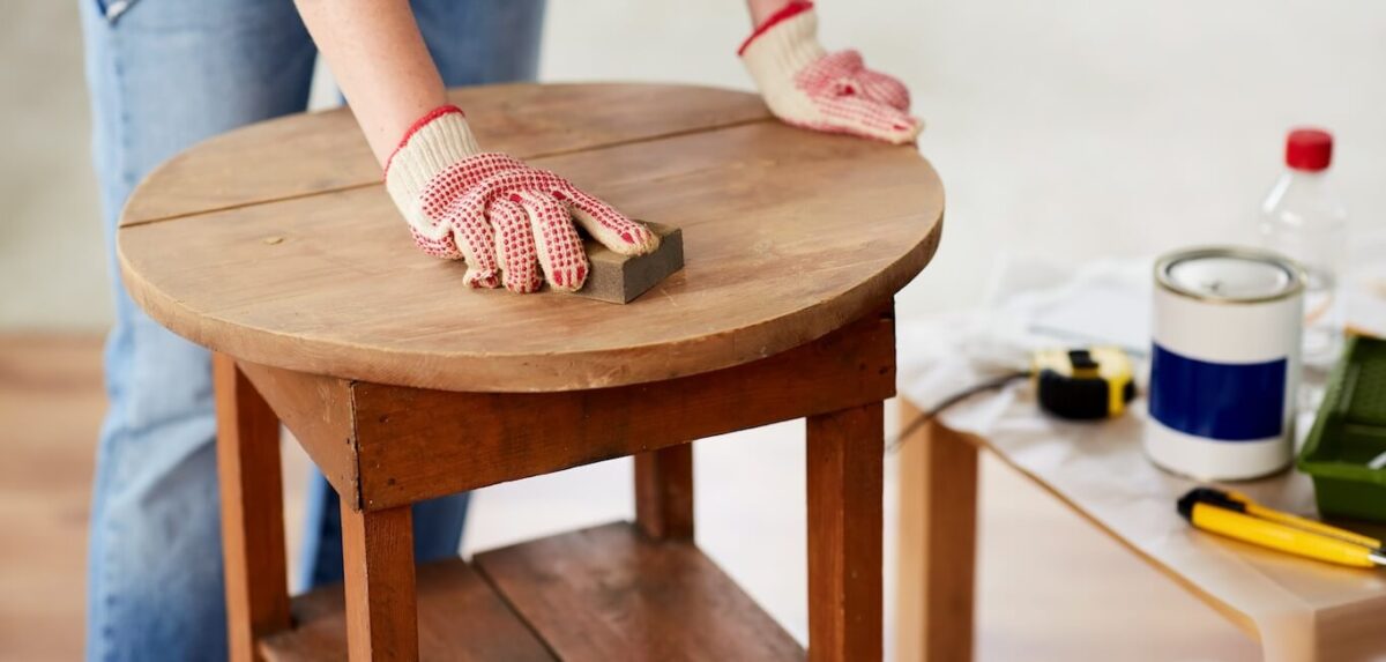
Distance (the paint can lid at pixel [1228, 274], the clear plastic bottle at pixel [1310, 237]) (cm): 31
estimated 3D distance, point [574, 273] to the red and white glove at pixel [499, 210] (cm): 6
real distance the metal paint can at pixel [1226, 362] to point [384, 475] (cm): 61
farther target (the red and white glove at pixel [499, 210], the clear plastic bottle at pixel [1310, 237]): clear plastic bottle
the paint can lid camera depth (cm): 183
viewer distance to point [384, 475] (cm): 150
